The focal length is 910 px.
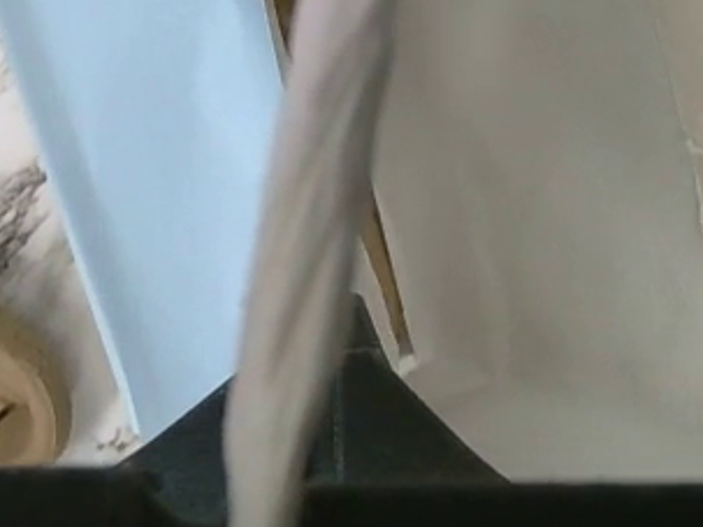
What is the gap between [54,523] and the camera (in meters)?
0.034

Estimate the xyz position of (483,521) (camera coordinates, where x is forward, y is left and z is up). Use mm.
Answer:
(34, -5, -9)

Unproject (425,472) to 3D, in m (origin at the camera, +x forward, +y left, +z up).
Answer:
(0.082, -0.007, -0.018)

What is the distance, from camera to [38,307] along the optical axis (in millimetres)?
427

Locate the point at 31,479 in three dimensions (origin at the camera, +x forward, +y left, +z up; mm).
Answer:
(35, 12, -8)

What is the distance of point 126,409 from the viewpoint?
430mm

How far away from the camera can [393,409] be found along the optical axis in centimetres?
9.6

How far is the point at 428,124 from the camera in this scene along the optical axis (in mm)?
336

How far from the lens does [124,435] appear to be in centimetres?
43.8

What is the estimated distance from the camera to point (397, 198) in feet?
1.181

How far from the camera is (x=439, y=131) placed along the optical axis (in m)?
0.335

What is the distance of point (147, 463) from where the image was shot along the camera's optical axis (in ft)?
0.269
